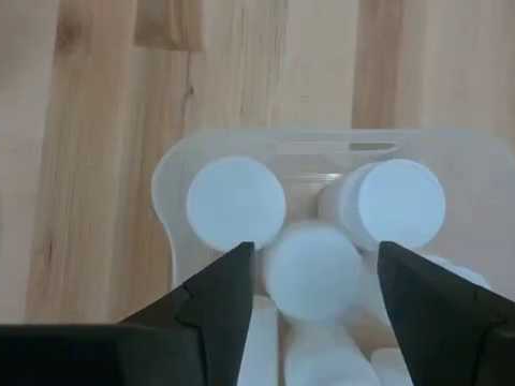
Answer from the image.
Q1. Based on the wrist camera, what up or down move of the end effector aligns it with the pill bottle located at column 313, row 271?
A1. Down: 16 mm.

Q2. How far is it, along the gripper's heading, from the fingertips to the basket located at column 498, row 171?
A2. Roughly 112 mm.

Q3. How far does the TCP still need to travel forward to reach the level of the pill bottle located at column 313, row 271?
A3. Roughly 16 mm.

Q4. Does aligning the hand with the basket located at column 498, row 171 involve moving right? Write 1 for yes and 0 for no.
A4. 1

